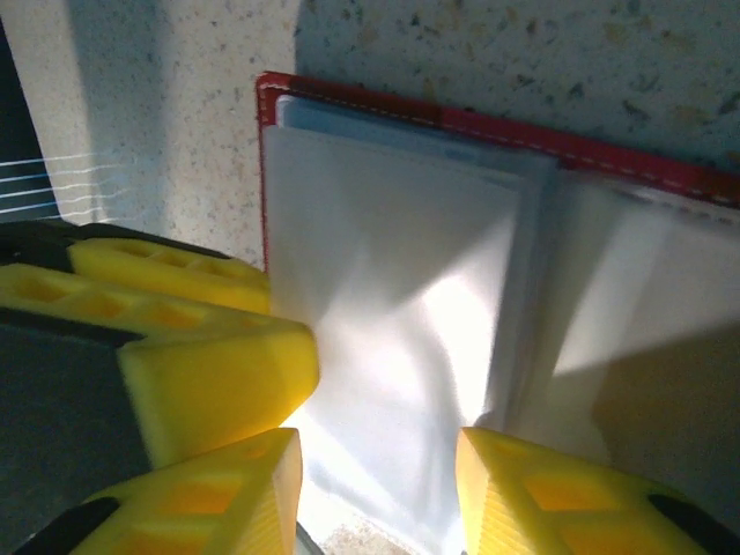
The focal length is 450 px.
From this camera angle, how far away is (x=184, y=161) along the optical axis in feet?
0.62

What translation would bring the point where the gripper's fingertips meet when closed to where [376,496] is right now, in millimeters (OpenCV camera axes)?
(0, 25, 33)

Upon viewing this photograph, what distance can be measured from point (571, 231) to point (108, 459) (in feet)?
0.28

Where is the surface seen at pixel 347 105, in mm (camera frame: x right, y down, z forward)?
(-6, -40, 103)

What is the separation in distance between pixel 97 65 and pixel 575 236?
27.1 centimetres

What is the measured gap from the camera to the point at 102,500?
0.06 metres

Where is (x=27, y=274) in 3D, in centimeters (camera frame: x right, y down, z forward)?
(-6.6, -0.1, 8.6)

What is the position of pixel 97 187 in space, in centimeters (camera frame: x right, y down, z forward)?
(-20.1, -6.9, 33.0)

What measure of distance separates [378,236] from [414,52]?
3.6cm

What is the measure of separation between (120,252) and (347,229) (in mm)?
59

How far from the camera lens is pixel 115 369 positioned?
7.1cm

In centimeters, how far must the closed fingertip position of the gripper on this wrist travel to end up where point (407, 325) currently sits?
2.6

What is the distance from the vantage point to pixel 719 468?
65 millimetres

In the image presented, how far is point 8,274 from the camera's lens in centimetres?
8.5

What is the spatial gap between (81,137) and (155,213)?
13.7 centimetres

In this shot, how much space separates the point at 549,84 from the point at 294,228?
0.206ft

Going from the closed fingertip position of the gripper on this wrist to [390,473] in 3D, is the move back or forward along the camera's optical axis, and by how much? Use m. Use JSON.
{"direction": "forward", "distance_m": 0.025}

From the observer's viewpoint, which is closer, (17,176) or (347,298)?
(347,298)

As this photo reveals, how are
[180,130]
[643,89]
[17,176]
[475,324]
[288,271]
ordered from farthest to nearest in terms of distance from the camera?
[17,176]
[180,130]
[288,271]
[475,324]
[643,89]

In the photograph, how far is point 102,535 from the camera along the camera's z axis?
55mm

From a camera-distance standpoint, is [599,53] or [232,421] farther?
[232,421]

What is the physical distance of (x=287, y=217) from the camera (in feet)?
0.36

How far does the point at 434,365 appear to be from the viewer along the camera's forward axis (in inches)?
3.74

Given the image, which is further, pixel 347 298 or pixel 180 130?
pixel 180 130

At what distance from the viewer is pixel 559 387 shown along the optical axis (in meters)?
0.08

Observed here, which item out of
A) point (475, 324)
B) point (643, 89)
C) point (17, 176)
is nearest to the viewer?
point (643, 89)

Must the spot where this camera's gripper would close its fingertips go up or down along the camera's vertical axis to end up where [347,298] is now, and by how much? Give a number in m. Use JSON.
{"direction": "up", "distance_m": 0.031}
